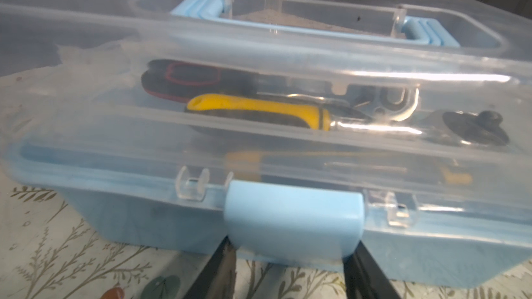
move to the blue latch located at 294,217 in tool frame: 0 cm right / 3 cm up / 1 cm back
